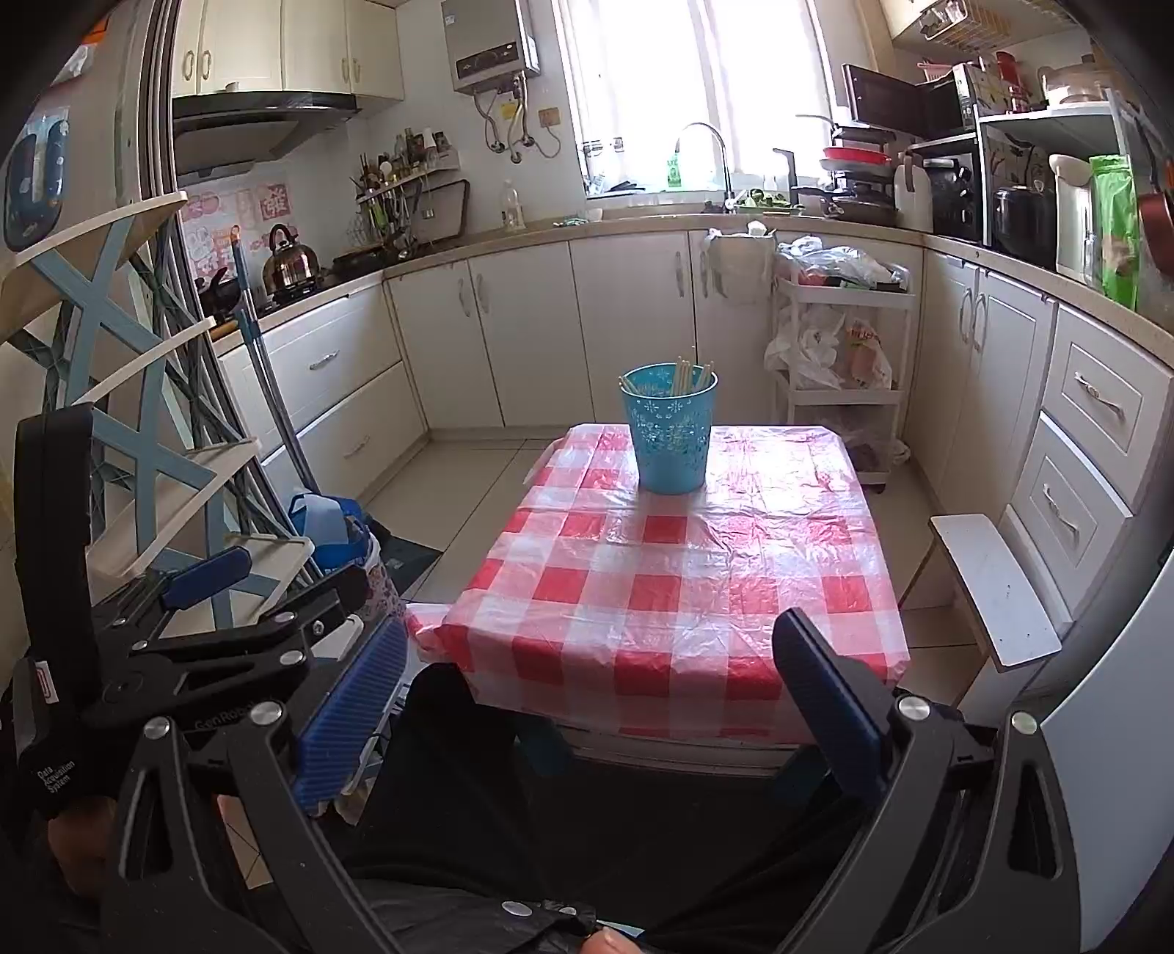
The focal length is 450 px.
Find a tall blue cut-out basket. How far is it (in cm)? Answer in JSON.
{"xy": [670, 428], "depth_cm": 57.6}
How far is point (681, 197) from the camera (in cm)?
151.1
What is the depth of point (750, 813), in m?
0.585
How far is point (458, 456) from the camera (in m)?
1.735
